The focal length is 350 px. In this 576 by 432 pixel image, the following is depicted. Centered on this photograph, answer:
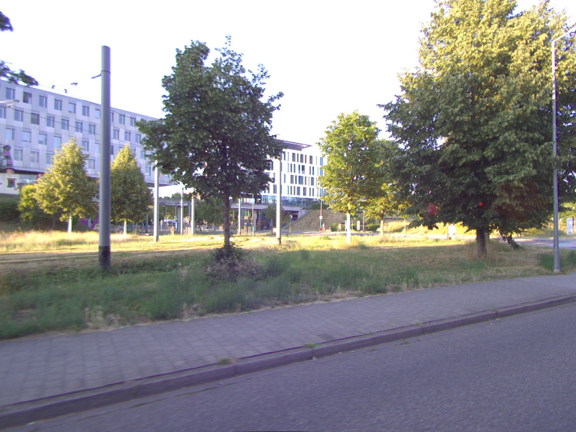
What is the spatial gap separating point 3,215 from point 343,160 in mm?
48302

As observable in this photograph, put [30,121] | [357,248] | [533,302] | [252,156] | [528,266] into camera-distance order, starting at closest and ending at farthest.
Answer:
1. [533,302]
2. [252,156]
3. [528,266]
4. [357,248]
5. [30,121]

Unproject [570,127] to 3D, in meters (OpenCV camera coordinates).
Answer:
(9.52, -2.86, 12.28)

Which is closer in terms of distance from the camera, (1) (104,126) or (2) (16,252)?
(1) (104,126)

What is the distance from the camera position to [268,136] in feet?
29.8

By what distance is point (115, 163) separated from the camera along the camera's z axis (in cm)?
3956

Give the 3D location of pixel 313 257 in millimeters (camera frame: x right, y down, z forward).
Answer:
(932, 1484, 13286)

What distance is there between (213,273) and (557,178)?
1260 centimetres

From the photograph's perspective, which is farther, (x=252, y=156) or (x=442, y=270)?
(x=442, y=270)

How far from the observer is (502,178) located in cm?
1167

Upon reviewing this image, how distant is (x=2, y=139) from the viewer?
65.8 m

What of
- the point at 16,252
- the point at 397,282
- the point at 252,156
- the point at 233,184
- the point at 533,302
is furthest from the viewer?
the point at 16,252

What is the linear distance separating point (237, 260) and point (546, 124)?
11.9 meters

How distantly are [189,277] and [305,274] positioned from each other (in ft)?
10.6

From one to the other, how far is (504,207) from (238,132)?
31.3ft

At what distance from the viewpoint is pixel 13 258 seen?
10.8m

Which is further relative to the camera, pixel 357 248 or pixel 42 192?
pixel 42 192

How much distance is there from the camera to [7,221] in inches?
1795

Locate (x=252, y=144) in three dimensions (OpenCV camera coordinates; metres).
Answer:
(-0.92, -1.75, 9.05)

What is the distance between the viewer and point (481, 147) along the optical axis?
42.9ft

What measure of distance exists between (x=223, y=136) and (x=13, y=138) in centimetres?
7846

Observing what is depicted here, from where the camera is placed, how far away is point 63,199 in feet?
113

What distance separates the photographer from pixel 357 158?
24105 mm
